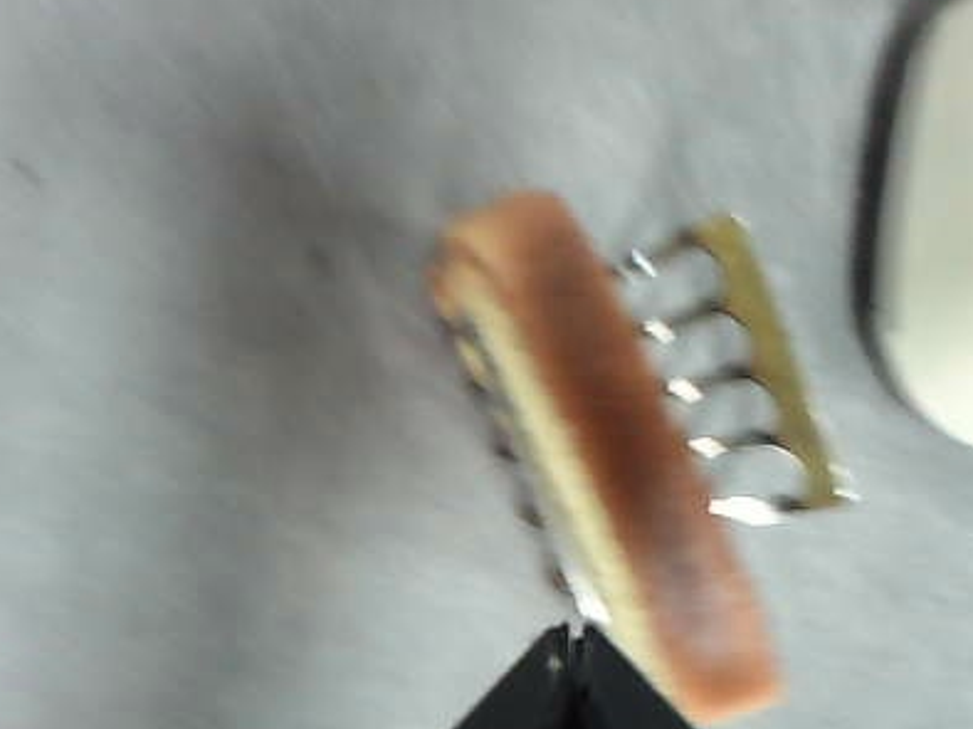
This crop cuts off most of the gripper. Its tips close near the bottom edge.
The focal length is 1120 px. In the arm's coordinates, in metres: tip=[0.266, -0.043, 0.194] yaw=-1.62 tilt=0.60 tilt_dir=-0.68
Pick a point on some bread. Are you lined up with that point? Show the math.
Bread: at (616, 463)
Going straight down, the gripper lands at: (317, 627)
Offset right in the picture ≈ 0.035 m
Offset up in the picture ≈ 0.034 m
Picture right, in the arm's axes = (cos(yaw), sin(yaw)) = (cos(-1.62), sin(-1.62)) = (-0.049, -0.999)
Picture up, in the arm's axes = (-sin(yaw), cos(yaw)) = (0.999, -0.049)
Move = offset right × picture right + offset up × picture up = 0.035 × (-0.049, -0.999) + 0.034 × (0.999, -0.049) = (0.032, -0.037) m
Goal = tip + move = (0.266, -0.043) + (0.032, -0.037) = (0.298, -0.080) m
Distance to move = √(0.032² + (-0.037)²) = 0.049 m
Lined up (within 0.02 m)? 0.049 ≥ 0.02, so no
